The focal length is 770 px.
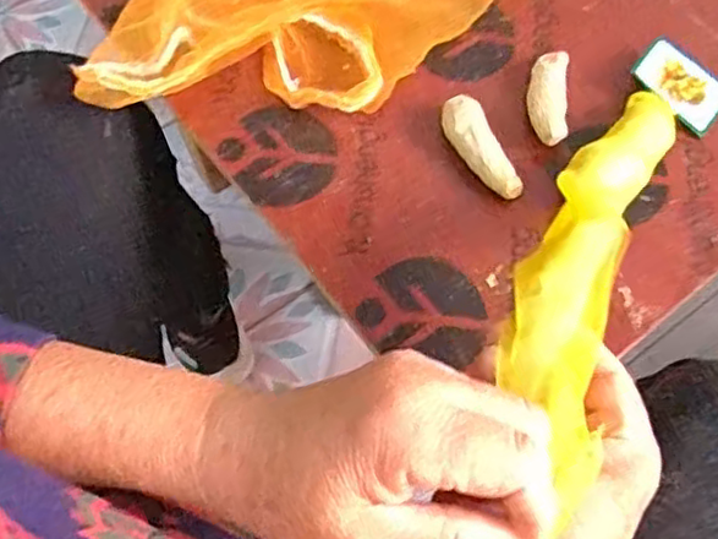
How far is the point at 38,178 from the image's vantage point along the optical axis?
1.522 feet

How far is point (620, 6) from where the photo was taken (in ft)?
1.710

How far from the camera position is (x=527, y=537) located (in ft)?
0.837

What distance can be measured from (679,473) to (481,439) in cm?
20.5

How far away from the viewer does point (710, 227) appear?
45.1 cm

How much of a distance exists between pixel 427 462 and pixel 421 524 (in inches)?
1.14

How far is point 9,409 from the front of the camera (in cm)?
28.0

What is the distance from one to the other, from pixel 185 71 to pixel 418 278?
19.4 centimetres

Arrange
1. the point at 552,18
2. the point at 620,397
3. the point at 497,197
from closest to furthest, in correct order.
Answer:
the point at 620,397, the point at 497,197, the point at 552,18

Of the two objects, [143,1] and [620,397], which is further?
[143,1]

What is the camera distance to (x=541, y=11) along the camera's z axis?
514 millimetres

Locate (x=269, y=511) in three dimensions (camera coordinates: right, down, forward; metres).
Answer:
(-0.029, 0.079, 0.254)

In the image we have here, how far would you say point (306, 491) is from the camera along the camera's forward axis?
0.245m

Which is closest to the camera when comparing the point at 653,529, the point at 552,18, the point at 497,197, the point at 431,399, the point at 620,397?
the point at 431,399

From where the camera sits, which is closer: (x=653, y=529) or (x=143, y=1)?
(x=653, y=529)

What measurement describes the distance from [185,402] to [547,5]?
0.377 m

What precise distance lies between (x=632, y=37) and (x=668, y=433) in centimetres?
26.4

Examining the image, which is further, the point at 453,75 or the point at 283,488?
the point at 453,75

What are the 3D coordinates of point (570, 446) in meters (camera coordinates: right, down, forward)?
(0.084, 0.070, 0.304)

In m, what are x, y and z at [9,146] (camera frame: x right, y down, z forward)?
(-0.202, -0.071, 0.456)

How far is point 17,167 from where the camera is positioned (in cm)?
45.8

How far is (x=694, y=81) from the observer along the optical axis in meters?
0.485

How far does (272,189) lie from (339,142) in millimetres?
50
